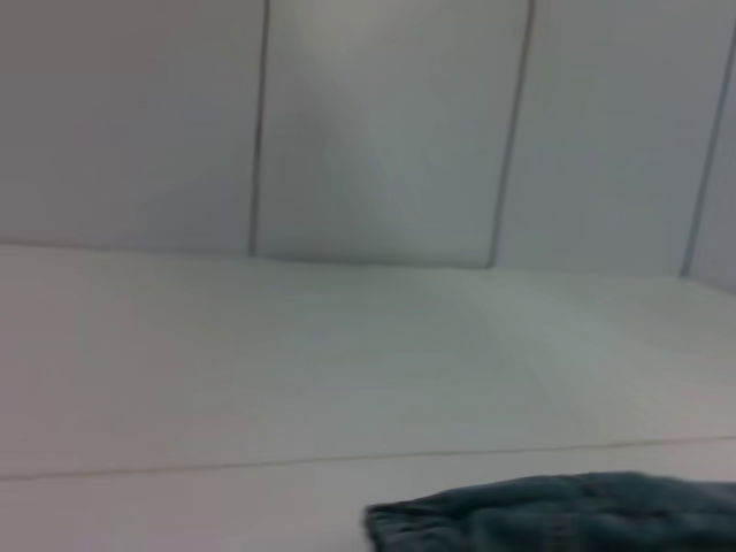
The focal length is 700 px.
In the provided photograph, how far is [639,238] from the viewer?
118.2 cm

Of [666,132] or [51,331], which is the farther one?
[666,132]

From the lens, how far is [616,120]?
1100 mm

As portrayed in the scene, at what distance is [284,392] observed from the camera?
0.550 m

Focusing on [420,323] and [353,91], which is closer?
[420,323]

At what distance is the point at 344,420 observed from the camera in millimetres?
512

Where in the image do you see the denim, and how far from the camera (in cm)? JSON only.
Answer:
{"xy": [552, 511], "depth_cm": 35.2}

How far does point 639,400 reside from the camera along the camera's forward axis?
0.622 m

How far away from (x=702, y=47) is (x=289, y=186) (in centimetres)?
68.3

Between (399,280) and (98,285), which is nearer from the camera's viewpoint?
(98,285)

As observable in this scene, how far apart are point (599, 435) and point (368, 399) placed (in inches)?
7.01

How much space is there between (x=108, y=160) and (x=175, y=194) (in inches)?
3.60

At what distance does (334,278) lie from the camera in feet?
3.066

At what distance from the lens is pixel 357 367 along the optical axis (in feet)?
2.038

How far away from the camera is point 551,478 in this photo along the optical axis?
0.369m

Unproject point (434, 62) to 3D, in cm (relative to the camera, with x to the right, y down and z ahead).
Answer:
(10.1, -30.2, 97.5)

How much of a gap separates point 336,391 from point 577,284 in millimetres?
627

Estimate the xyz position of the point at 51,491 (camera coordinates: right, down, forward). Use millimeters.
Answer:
(-169, 116, 388)
